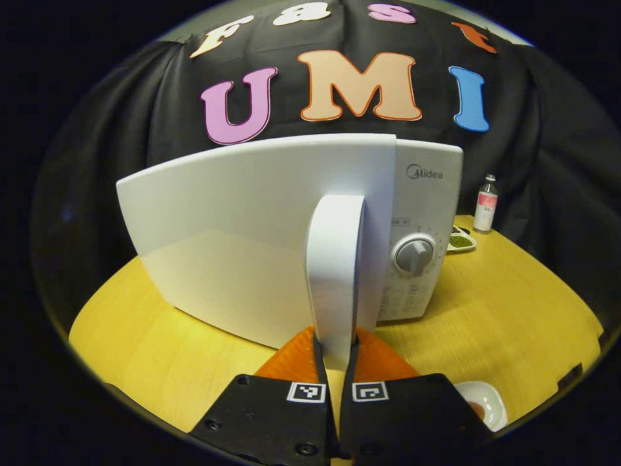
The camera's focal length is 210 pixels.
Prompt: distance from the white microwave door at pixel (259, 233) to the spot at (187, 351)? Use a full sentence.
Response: The spot at (187, 351) lies at a distance from the white microwave door at pixel (259, 233) of about 24.9 cm.

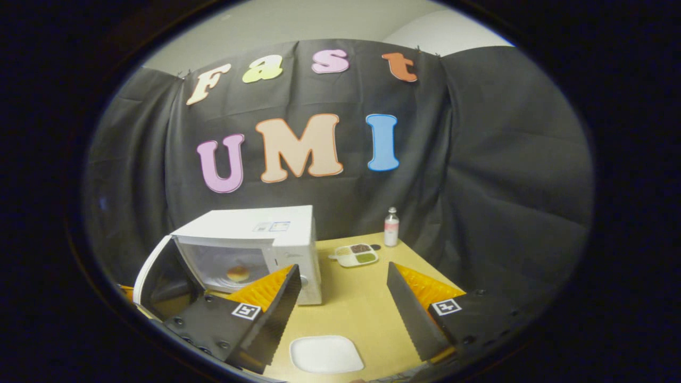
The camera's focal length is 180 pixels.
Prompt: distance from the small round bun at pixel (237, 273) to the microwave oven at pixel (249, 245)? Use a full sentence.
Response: The microwave oven at pixel (249, 245) lies at a distance from the small round bun at pixel (237, 273) of about 23.1 cm.

